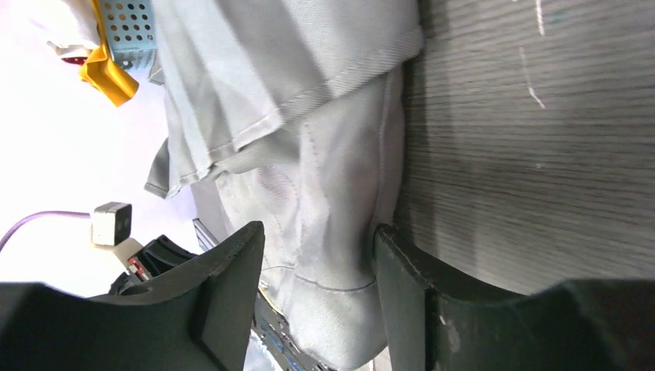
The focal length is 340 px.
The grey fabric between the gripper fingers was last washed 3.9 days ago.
Q1. Compare the depth of point 343,276 and point 238,254. Which is farther?
A1. point 343,276

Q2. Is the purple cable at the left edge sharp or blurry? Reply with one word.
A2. Blurry

Q3. Say the depth of point 241,305. (Unit: centimetres) Roughly is fine.
A3. 11 centimeters

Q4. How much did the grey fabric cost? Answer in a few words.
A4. Can't tell from the photo.

Q5. Are the camera and point 324,24 less than 26 centimeters apart? Write 1 for yes and 0 for no.
A5. 1

Q6. Let me know the depth of the cloth at 325,201. (Unit: centimetres) Roughly is fine.
A6. 14 centimeters

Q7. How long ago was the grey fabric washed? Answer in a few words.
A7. 3.9 days ago

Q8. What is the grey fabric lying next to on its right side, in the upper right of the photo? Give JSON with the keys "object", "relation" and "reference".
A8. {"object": "grey fabric", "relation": "next to", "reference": "dark grey surface with light marks"}

